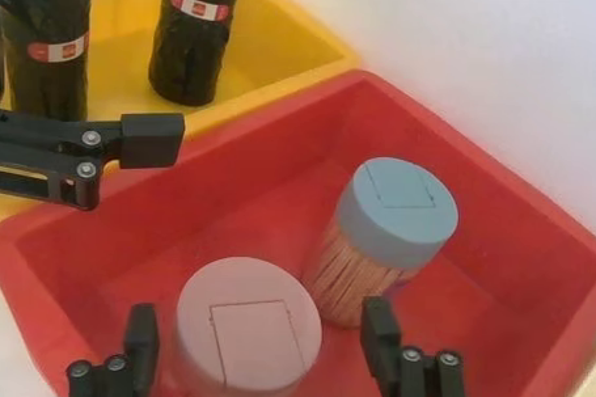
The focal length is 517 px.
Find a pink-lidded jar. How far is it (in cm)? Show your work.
Position in the image: (246, 323)
Opposite edges: (173, 339), (304, 372)
Span in pixels = √((304 − 173)² + (372 − 339)²) = 135 px
Physical span ≈ 4.2 cm
Depth = focal length × physical span / span in pixels = 517 × 4.2 / 135 = 16.1 cm
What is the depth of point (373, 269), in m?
0.225
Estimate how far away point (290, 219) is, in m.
0.305
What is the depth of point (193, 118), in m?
0.244
